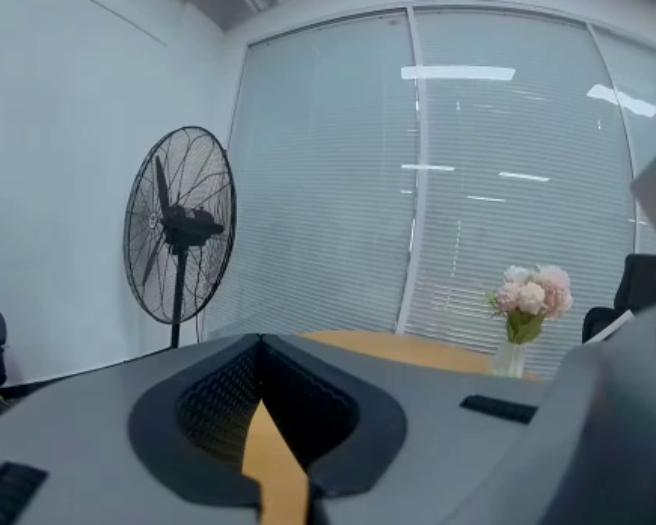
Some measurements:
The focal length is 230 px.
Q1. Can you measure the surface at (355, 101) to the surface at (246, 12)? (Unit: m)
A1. 1.456 meters

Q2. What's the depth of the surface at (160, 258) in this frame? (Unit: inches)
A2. 32.1 inches

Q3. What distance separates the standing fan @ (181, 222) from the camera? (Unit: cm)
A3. 72.3 centimeters

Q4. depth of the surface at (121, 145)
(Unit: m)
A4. 0.782 meters

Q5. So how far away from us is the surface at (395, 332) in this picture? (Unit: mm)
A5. 1027 millimeters

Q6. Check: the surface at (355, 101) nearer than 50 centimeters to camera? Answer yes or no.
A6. no

